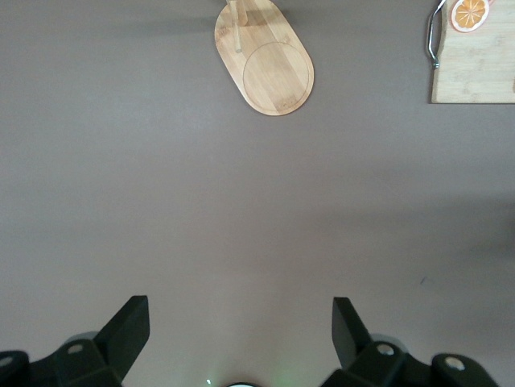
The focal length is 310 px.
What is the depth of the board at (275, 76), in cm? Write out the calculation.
Physical size ~ 17.7 cm
Endpoints: (244, 22), (295, 109)
Apparent size = sqrt((295 - 244)**2 + (109 - 22)**2) = 101 px
Depth = focal length * physical size / apparent size = 310 * 17.7 / 101 = 54.3 cm
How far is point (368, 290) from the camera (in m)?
0.65
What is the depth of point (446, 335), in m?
0.66
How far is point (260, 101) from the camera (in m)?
0.57
